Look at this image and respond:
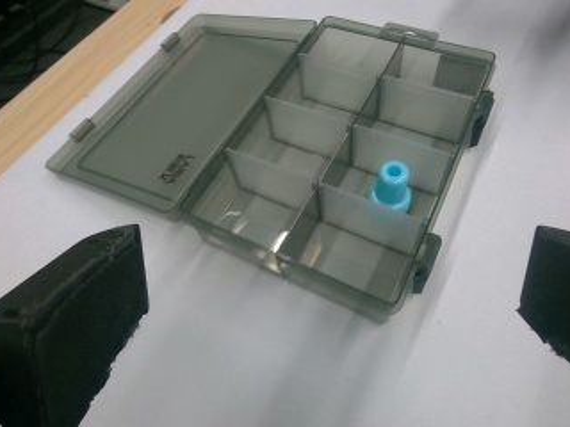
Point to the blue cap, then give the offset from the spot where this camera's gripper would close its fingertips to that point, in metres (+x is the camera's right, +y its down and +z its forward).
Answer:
[390, 185], offset (0.047, -0.023, 0.106)

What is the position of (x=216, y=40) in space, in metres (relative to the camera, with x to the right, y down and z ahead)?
(-0.063, -0.160, 0.358)

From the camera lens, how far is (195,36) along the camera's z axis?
0.364 meters

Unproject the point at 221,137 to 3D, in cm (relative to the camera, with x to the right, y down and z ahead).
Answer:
(-4.7, -5.7, 29.2)

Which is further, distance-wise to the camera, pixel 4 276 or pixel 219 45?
pixel 219 45

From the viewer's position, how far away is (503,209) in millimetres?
244

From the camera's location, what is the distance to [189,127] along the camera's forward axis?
307mm

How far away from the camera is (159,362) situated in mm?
221

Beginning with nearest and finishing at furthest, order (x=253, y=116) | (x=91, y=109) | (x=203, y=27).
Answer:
1. (x=253, y=116)
2. (x=91, y=109)
3. (x=203, y=27)

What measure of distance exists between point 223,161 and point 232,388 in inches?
5.28

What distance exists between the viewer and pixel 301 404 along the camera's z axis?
7.95 inches

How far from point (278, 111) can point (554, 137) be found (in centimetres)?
19.7

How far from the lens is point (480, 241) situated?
0.235 m

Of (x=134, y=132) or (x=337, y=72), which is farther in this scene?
(x=134, y=132)

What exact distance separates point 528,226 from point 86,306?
0.252 metres

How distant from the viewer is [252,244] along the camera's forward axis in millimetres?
205

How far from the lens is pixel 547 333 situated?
0.271ft

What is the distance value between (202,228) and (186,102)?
5.77 inches
